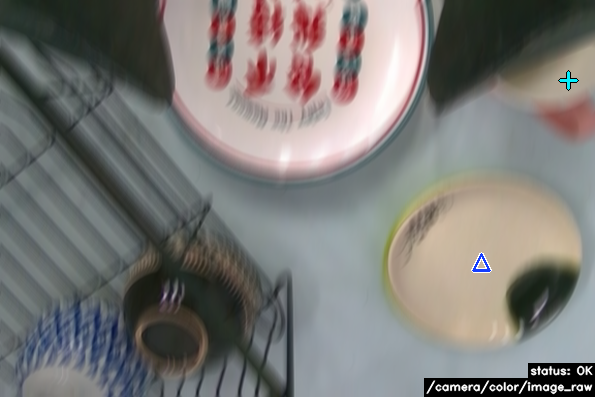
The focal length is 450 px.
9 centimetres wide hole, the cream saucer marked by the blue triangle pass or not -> No.
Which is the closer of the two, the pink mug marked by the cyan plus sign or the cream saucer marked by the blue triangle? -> pink mug
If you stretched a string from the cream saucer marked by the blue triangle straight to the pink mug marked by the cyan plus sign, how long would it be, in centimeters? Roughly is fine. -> 18
